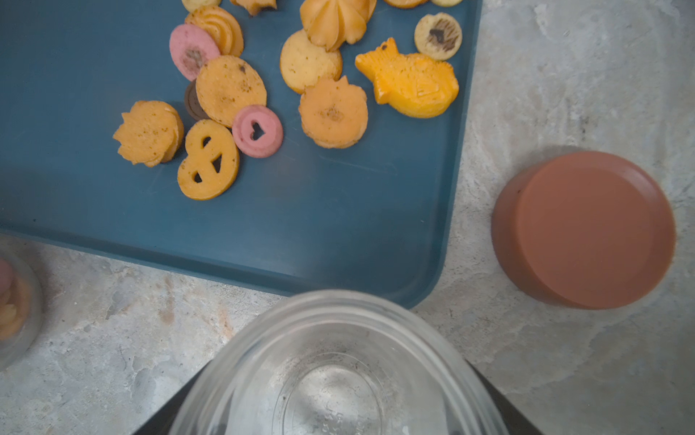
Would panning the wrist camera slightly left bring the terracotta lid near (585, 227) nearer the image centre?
No

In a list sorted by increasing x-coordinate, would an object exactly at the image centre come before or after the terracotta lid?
Before

